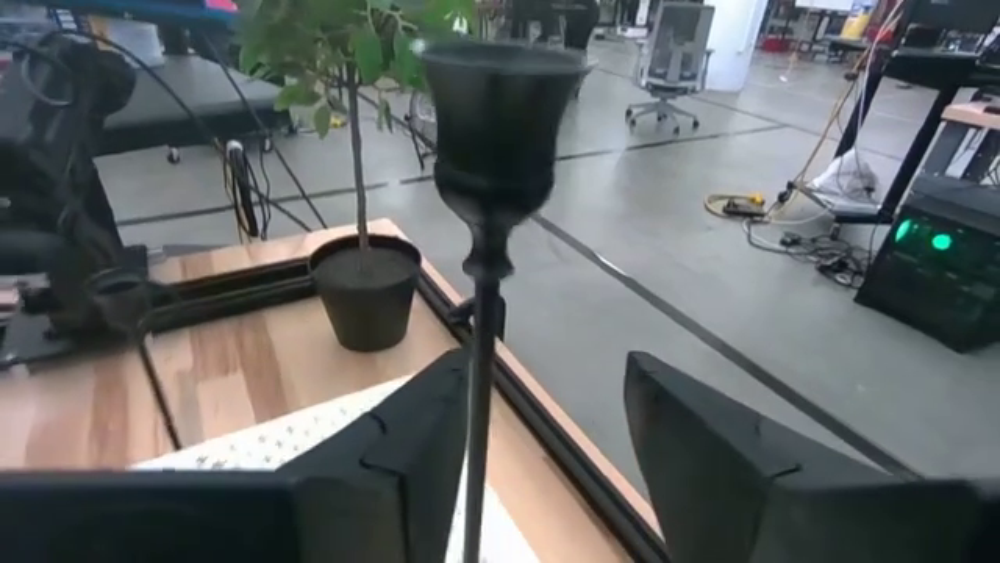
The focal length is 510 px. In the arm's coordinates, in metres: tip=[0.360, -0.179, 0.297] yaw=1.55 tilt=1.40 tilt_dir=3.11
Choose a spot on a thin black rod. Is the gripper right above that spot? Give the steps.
Thin black rod: pixel (488, 288)
Spot straight below the gripper: below the image
Gap right in the image ~ -0.015 m
Gap up in the image ~ 0.004 m
Image right, in the arm's axes = (cos(yaw), sin(yaw)) = (cos(1.55), sin(1.55)) = (0.021, 1.000)
Image up, in the arm's axes = (-sin(yaw), cos(yaw)) = (-1.000, 0.021)
Move = gap right * image right + gap up * image up = -0.015 * (0.021, 1.000) + 0.004 * (-1.000, 0.021) = (-0.004, -0.015) m
Goal = tip + move = (0.360, -0.179) + (-0.004, -0.015) = (0.356, -0.194) m
Length of the move = sqrt((-0.004)**2 + (-0.015)**2) = 0.016 m
Lined up (within 0.02 m)? 0.016 < 0.02, so yes
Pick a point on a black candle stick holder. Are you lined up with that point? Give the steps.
Black candle stick holder: pixel (502, 85)
Spot straight below the gripper: below the image
Gap right in the image ~ -0.014 m
Gap up in the image ~ 0.002 m
Image right, in the arm's axes = (cos(yaw), sin(yaw)) = (cos(1.55), sin(1.55)) = (0.021, 1.000)
Image up, in the arm's axes = (-sin(yaw), cos(yaw)) = (-1.000, 0.021)
Move = gap right * image right + gap up * image up = -0.014 * (0.021, 1.000) + 0.002 * (-1.000, 0.021) = (-0.002, -0.014) m
Goal = tip + move = (0.360, -0.179) + (-0.002, -0.014) = (0.358, -0.193) m
Length of the move = sqrt((-0.002)**2 + (-0.014)**2) = 0.014 m
Lined up (within 0.02 m)? 0.014 < 0.02, so yes
